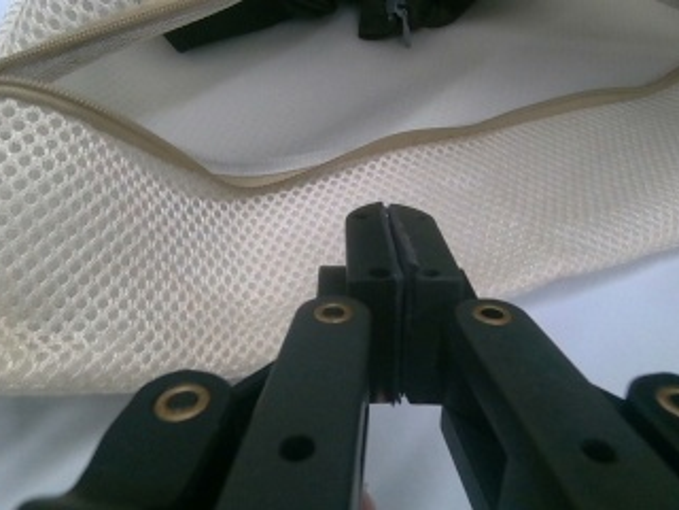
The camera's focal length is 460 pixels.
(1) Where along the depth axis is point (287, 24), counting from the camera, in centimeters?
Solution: ~23.2 cm
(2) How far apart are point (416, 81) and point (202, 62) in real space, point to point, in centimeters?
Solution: ~9.8 cm
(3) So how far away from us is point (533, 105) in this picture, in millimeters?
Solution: ~212 mm
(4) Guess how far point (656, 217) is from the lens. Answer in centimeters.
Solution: ~18.0 cm
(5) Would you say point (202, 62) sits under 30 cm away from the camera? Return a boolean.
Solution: True
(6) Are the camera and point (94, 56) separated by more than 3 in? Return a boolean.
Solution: True
